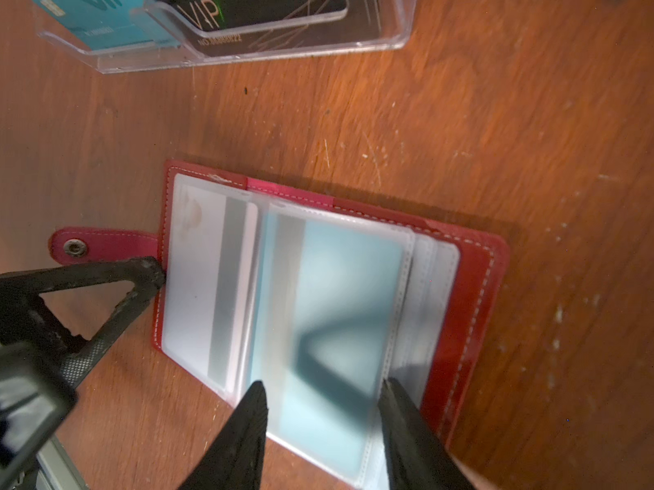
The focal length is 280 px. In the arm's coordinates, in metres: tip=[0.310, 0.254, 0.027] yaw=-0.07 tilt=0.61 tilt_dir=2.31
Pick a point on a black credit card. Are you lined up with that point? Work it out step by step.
Black credit card: at (240, 16)
Going straight down, the gripper lands at: (333, 381)
Offset right in the image ≈ -0.035 m
Offset up in the image ≈ 0.129 m
Image right, in the arm's axes = (cos(yaw), sin(yaw)) = (cos(-0.07), sin(-0.07)) = (0.998, -0.070)
Image up, in the arm's axes = (-sin(yaw), cos(yaw)) = (0.070, 0.998)
Move = offset right × image right + offset up × image up = -0.035 × (0.998, -0.070) + 0.129 × (0.070, 0.998) = (-0.026, 0.131) m
New position = tip + move = (0.310, 0.254) + (-0.026, 0.131) = (0.284, 0.385) m
Distance to move = √((-0.026)² + 0.131²) = 0.134 m
Lined up (within 0.02 m)? 0.134 ≥ 0.02, so no
